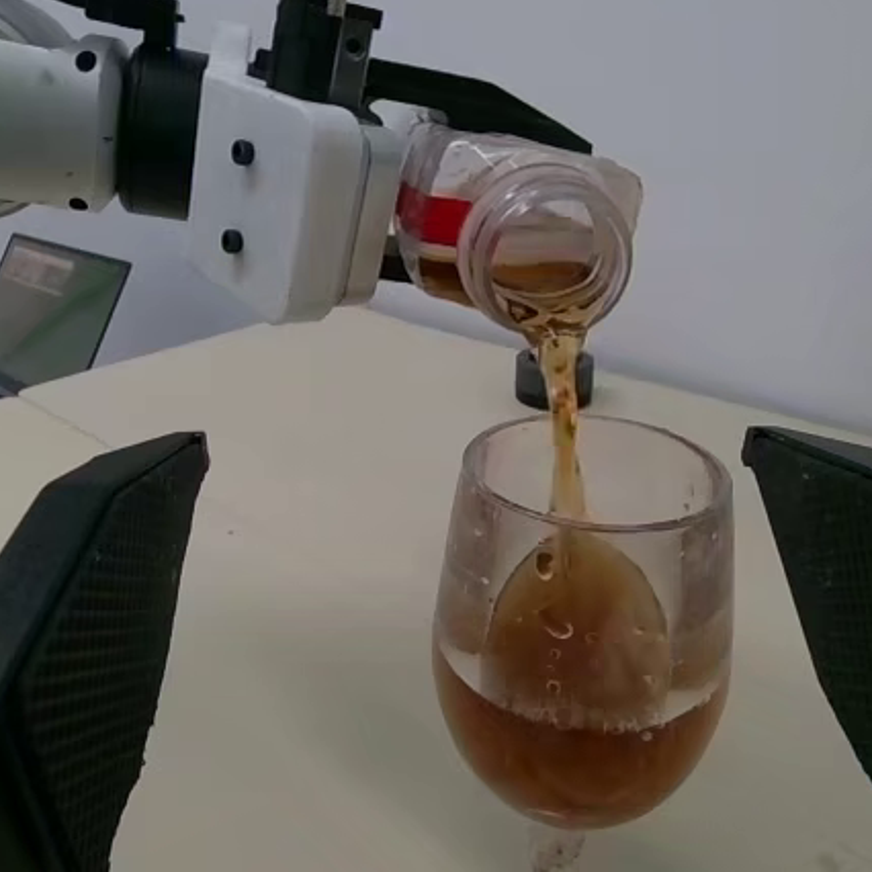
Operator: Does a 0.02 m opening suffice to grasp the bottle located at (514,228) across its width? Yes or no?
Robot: No
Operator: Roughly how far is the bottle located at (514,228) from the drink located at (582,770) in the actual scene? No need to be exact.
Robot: 0.11 m
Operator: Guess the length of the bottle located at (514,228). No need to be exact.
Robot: 0.05 m
